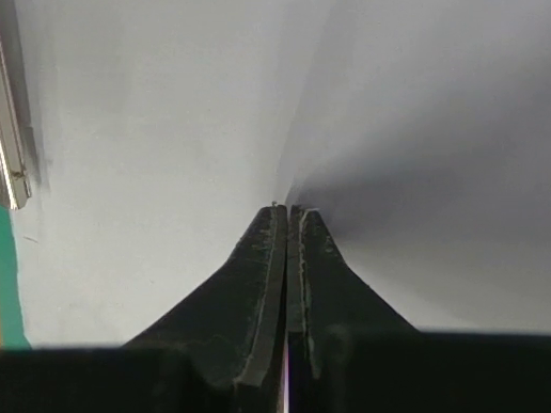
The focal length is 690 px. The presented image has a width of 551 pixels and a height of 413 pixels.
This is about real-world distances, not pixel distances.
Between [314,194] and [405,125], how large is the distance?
1.09 inches

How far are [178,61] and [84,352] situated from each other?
0.120 metres

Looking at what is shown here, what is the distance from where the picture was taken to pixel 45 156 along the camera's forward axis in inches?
7.34

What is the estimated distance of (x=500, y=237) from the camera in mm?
130

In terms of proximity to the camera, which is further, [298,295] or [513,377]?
[298,295]

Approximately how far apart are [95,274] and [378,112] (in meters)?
0.109

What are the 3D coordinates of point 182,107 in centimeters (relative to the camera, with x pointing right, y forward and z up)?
(-2.1, 15.4, 2.2)

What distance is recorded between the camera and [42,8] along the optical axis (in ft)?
0.524

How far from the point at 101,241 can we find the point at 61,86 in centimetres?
4.6

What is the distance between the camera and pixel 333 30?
0.413 ft

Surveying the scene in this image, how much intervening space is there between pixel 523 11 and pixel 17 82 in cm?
12.7

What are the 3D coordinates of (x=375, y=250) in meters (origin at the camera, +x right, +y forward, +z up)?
(0.021, 0.147, -0.009)

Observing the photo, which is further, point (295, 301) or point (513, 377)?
point (295, 301)

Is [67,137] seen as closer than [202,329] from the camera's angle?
No

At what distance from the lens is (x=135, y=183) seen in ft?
0.571

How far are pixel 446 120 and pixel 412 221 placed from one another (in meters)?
0.024

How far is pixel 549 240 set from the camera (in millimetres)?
126

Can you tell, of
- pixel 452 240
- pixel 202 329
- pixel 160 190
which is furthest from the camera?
pixel 160 190

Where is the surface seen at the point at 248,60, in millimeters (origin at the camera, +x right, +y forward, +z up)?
(-6, 139, 30)

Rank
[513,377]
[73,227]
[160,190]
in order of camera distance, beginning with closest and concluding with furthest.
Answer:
[513,377]
[160,190]
[73,227]

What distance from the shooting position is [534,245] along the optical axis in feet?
0.419

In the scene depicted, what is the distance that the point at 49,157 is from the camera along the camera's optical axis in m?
0.186

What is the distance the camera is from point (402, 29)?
119 millimetres
